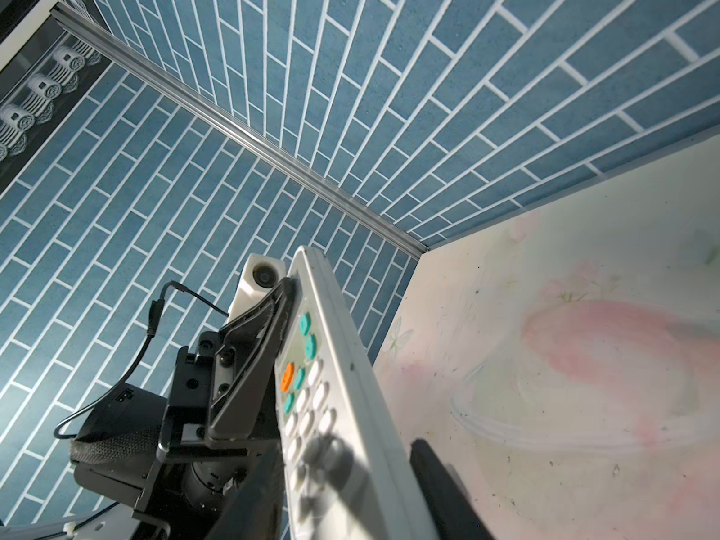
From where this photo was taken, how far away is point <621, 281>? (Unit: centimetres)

29.6 centimeters.

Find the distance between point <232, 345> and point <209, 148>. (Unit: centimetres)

66.9 centimeters.

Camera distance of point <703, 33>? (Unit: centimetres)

27.0 centimeters.

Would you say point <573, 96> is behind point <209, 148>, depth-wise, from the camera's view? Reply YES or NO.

NO.

